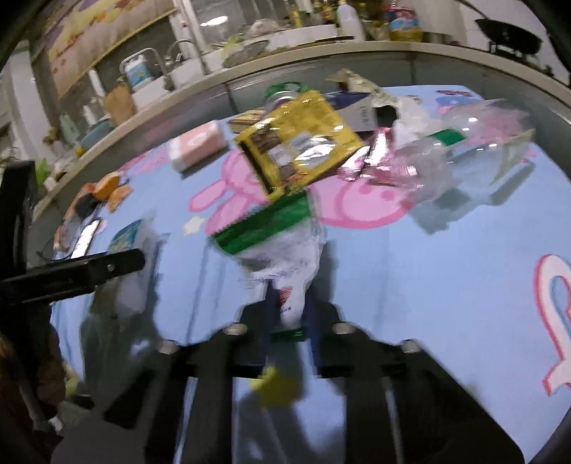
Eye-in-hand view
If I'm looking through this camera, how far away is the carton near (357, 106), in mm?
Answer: Depth: 198 millimetres.
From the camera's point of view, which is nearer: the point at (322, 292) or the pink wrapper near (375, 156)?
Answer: The point at (322, 292) is in front.
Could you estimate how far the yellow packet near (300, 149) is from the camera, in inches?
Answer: It's 7.8 inches away.
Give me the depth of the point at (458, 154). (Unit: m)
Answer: It's roughly 0.165 metres from the lens.
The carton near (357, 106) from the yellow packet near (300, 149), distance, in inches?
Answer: Estimated: 3.2 inches.
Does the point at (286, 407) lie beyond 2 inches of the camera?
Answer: yes
